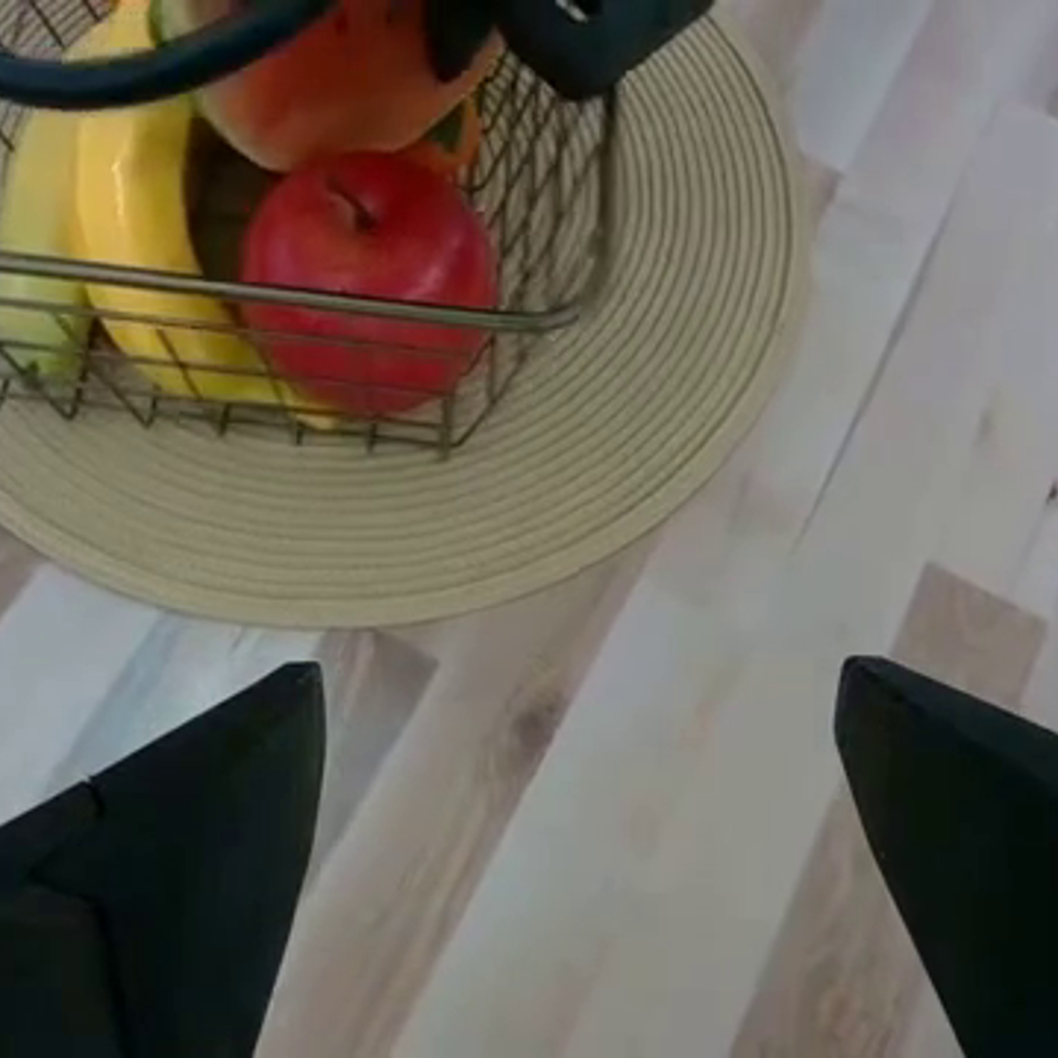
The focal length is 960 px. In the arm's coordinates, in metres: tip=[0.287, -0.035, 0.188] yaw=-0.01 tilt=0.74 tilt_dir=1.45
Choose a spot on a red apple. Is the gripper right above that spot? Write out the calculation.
Red apple: at (362, 224)
Where the gripper would land: (466, 844)
Gap right in the image ≈ -0.038 m
Gap up in the image ≈ 0.173 m
Image right, in the arm's axes = (cos(yaw), sin(yaw)) = (cos(-0.01), sin(-0.01)) = (1.000, -0.010)
Image up, in the arm's axes = (-sin(yaw), cos(yaw)) = (0.010, 1.000)
Move = gap right × image right + gap up × image up = -0.038 × (1.000, -0.010) + 0.173 × (0.010, 1.000) = (-0.036, 0.173) m
New position = tip + move = (0.287, -0.035) + (-0.036, 0.173) = (0.251, 0.138) m
Length of the move = √((-0.036)² + 0.173²) = 0.177 m
Lined up (within 0.02 m)? 0.177 ≥ 0.02, so no
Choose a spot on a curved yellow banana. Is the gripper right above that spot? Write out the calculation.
Curved yellow banana: at (136, 142)
Where the gripper would land: (466, 844)
Gap right in the image ≈ -0.115 m
Gap up in the image ≈ 0.216 m
Image right, in the arm's axes = (cos(yaw), sin(yaw)) = (cos(-0.01), sin(-0.01)) = (1.000, -0.010)
Image up, in the arm's axes = (-sin(yaw), cos(yaw)) = (0.010, 1.000)
Move = gap right × image right + gap up × image up = -0.115 × (1.000, -0.010) + 0.216 × (0.010, 1.000) = (-0.113, 0.217) m
New position = tip + move = (0.287, -0.035) + (-0.113, 0.217) = (0.174, 0.182) m
Length of the move = √((-0.113)² + 0.217²) = 0.245 m
Lined up (within 0.02 m)? 0.245 ≥ 0.02, so no
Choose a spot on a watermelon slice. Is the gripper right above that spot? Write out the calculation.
Watermelon slice: at (345, 92)
Where the gripper would land: (466, 844)
Gap right in the image ≈ -0.042 m
Gap up in the image ≈ 0.191 m
Image right, in the arm's axes = (cos(yaw), sin(yaw)) = (cos(-0.01), sin(-0.01)) = (1.000, -0.010)
Image up, in the arm's axes = (-sin(yaw), cos(yaw)) = (0.010, 1.000)
Move = gap right × image right + gap up × image up = -0.042 × (1.000, -0.010) + 0.191 × (0.010, 1.000) = (-0.040, 0.191) m
New position = tip + move = (0.287, -0.035) + (-0.040, 0.191) = (0.247, 0.156) m
Length of the move = √((-0.040)² + 0.191²) = 0.195 m
Lined up (within 0.02 m)? 0.195 ≥ 0.02, so no
